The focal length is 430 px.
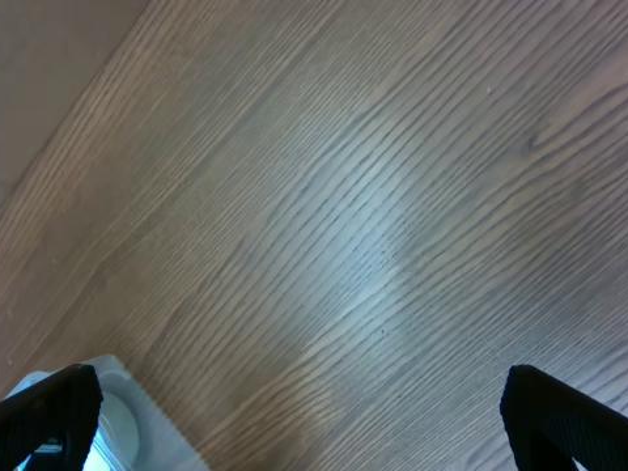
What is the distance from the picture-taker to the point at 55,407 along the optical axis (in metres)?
0.08

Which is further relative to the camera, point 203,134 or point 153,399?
point 153,399

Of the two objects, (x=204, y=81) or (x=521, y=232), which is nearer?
(x=521, y=232)

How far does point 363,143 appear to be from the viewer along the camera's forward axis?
38.8cm

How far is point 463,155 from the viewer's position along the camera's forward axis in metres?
0.37

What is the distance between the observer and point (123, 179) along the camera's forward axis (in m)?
0.46

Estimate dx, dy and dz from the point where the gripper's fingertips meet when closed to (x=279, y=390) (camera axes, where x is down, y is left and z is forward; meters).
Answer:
(0.119, 0.030, 0.325)

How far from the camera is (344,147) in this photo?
39.2cm

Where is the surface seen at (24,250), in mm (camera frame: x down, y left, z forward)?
(18, 353, 498)

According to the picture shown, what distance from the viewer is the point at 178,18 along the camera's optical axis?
430 millimetres

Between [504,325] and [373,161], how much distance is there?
0.18 m

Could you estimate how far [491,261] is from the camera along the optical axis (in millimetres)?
366

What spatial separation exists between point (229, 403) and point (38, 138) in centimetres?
36.7

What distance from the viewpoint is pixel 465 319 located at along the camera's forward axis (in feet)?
1.22

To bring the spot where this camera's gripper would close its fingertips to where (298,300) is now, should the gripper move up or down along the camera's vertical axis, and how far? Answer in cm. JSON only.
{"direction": "down", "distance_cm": 2.8}

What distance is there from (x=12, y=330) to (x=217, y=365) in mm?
286

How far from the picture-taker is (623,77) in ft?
1.10

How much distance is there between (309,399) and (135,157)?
0.31 m

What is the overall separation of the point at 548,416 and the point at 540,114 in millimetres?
333

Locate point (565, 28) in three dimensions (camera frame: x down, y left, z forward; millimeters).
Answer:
(-165, -200, 343)

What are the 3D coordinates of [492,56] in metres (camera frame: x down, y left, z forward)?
(-0.149, -0.148, 0.358)

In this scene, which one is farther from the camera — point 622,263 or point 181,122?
point 181,122

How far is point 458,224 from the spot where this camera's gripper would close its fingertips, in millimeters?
307

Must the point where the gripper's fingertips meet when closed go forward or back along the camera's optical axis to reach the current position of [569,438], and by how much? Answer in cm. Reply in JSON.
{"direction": "back", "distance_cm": 2.1}

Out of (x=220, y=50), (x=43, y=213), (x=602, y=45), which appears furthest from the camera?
(x=43, y=213)

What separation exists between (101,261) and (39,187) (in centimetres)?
12.2

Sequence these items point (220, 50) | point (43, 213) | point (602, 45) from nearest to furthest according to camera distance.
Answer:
point (602, 45) < point (220, 50) < point (43, 213)
